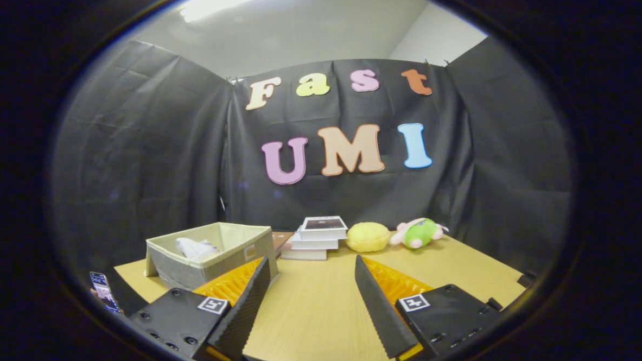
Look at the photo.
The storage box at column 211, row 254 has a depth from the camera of 22.5 centimeters.
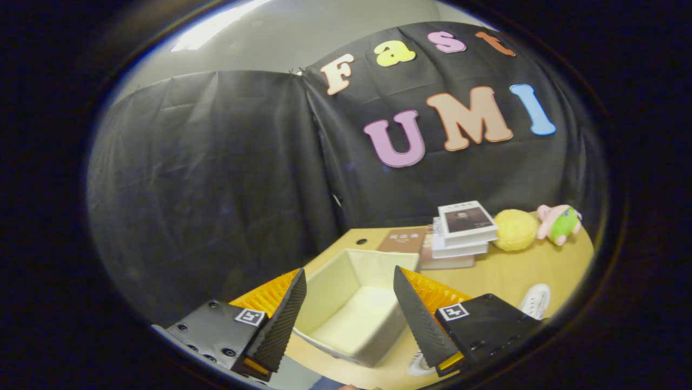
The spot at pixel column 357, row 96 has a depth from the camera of 95.1 centimeters.
